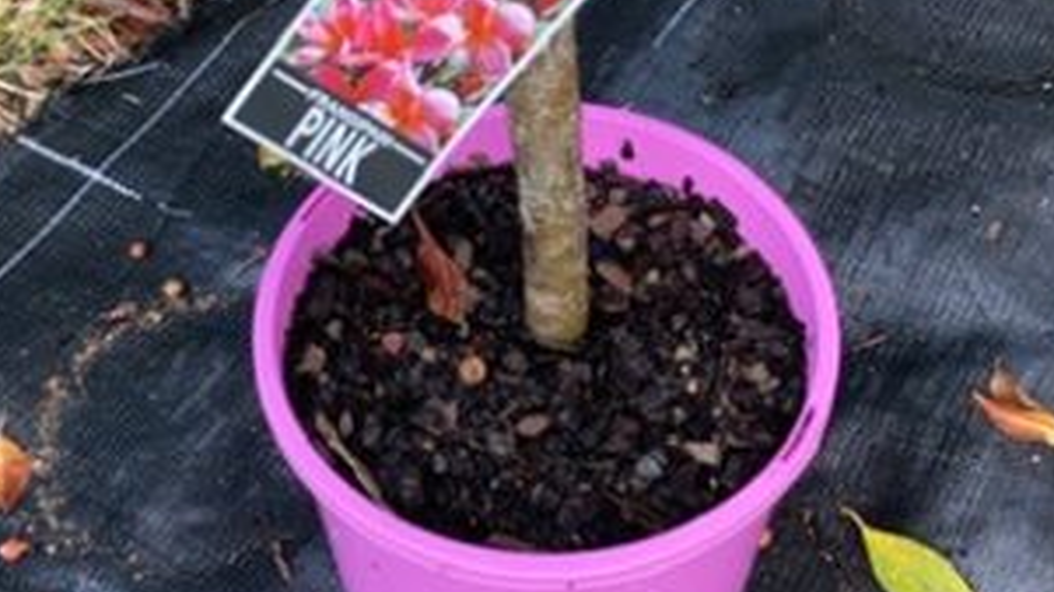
Of the potted plant at (537, 176) and point (950, 61), nearest the camera position is the potted plant at (537, 176).
Of the plant tag with flower photo at (411, 40) and point (1048, 12), nearest the camera position is the plant tag with flower photo at (411, 40).
Of point (709, 432) and point (54, 296), nearest the camera position is point (709, 432).
In the real scene, the potted plant at (537, 176) and the pot rim at (604, 558) are separated by 0.136 m, point to point.
